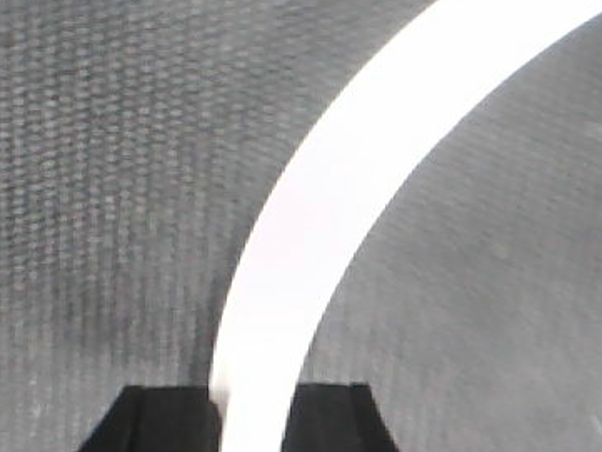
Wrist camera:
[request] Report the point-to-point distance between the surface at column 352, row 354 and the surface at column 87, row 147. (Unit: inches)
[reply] 2.2
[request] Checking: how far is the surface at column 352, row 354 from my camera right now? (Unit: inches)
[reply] 5.6
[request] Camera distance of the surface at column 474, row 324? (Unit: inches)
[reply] 5.6
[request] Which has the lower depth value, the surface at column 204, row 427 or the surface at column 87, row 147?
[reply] surface at column 204, row 427
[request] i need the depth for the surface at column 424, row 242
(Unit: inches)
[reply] 5.4
